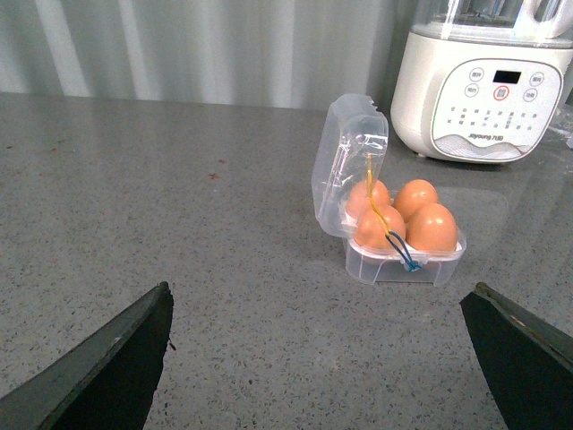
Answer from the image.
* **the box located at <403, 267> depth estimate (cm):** 29.7
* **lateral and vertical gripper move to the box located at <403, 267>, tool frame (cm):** right: 8.9 and down: 11.3
